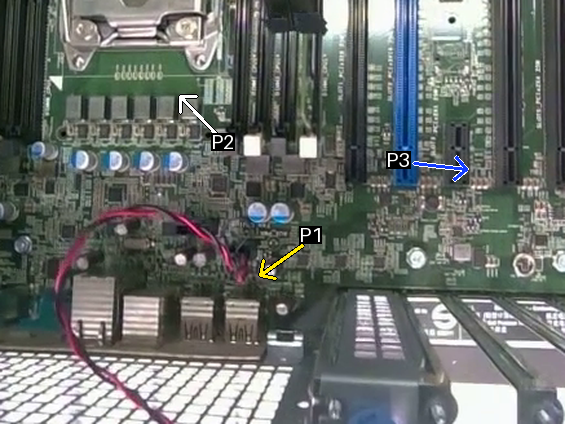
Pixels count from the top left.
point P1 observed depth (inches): 8.5
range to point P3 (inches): 7.7
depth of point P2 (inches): 8.7
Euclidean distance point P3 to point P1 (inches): 3.7
